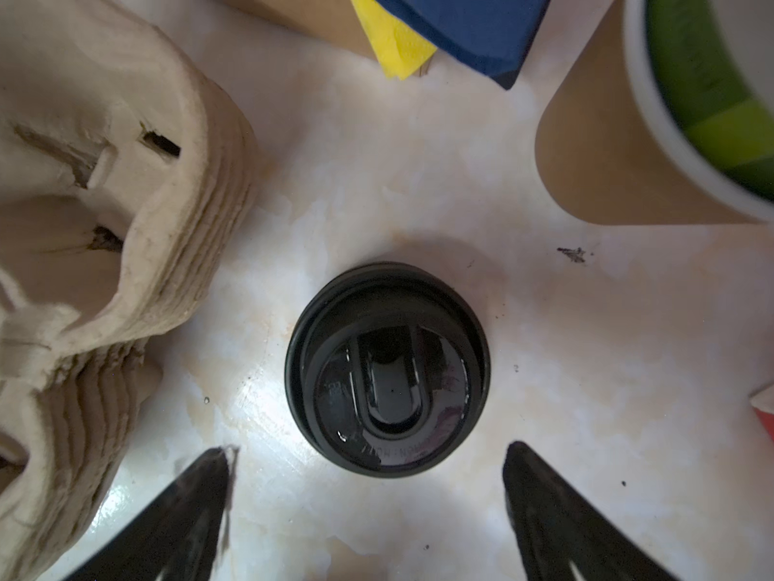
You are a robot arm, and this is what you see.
Prompt: How should I move — left/right, up/down — so the gripper aims at the black sip lid?
Response: 1.1 centimeters right, 0.5 centimeters up

Prompt: Forward gap along the gripper's axis between gripper tips and the black sip lid?
Response: 3.6 centimeters

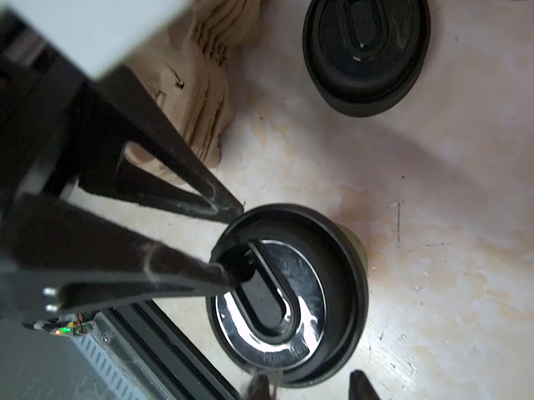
Prompt: How should I move — left/right, up/down — so the gripper aims at the black lid at (x=364, y=34)?
Response: 4.0 centimeters right, 11.3 centimeters up

Prompt: Forward gap along the gripper's axis between gripper tips and the black lid at (x=364, y=34)?
Response: 15.4 centimeters

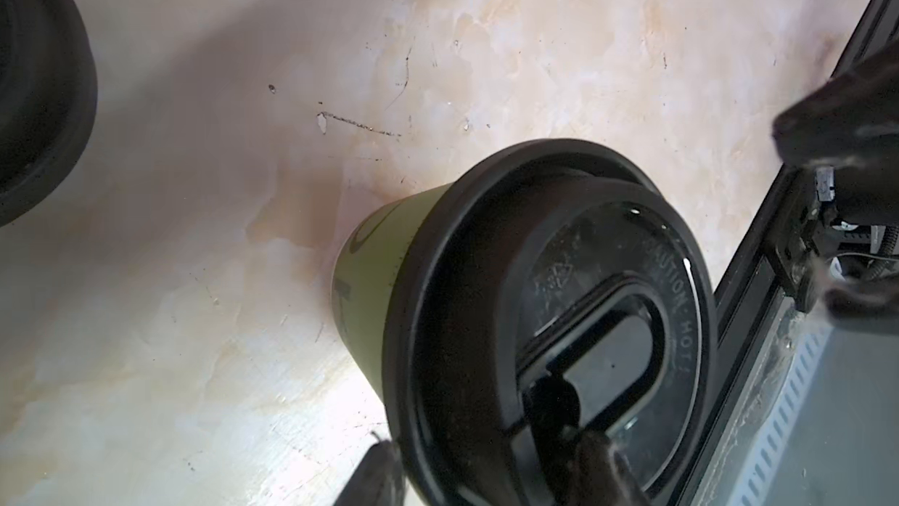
Prompt: How should I move — left/right, up/down — so the gripper aims at the round black plastic sip lid at (x=551, y=333)?
Response: 1.4 centimeters right, 2.2 centimeters up

Prompt: Forward gap along the gripper's axis between gripper tips and the round black plastic sip lid at (x=551, y=333)?
Response: 1.1 centimeters

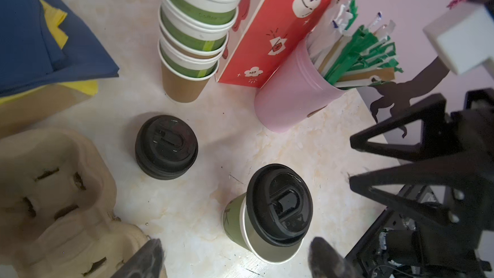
Prompt: How should I move — left/right, up/down — so the gripper aims at the green paper cup at (x=207, y=0)?
Response: 2.2 centimeters left, 11.8 centimeters up

Prompt: Forward gap along the gripper's axis between gripper tips and the green paper cup at (x=207, y=0)?
Response: 14.9 centimeters

